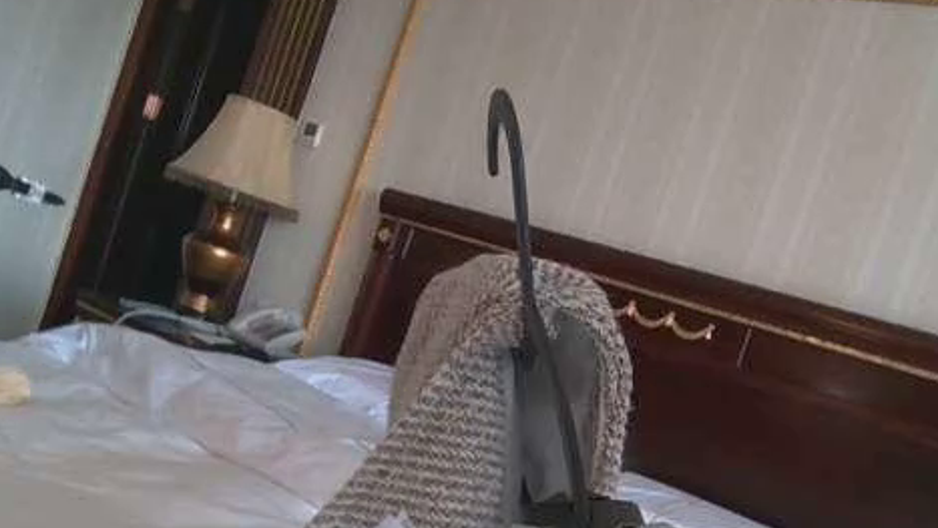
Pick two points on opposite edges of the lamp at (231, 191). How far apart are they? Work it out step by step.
Real size ≈ 56.1 cm
Endpoints: (181, 251), (292, 119)
Apparent size = √((292 − 181)² + (251 − 119)²) = 172 px
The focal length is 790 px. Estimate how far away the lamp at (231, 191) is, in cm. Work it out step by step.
Distance from the camera = focal length × real size ÷ apparent size = 790 × 56.1 ÷ 172 = 257.7 cm
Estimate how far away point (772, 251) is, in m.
1.951
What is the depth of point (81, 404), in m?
1.262
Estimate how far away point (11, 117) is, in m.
3.134
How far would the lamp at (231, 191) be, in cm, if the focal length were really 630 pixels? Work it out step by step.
Distance from the camera = focal length × real size ÷ apparent size = 630 × 56.1 ÷ 172 = 205.5 cm
